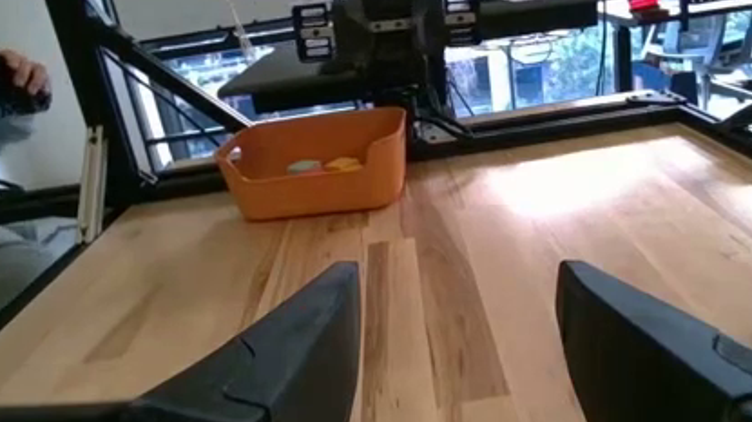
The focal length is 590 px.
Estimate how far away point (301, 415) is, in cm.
6.9
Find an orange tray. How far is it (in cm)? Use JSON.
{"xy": [334, 134], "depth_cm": 72.0}
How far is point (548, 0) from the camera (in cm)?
106.9
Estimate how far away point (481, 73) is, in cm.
346.4
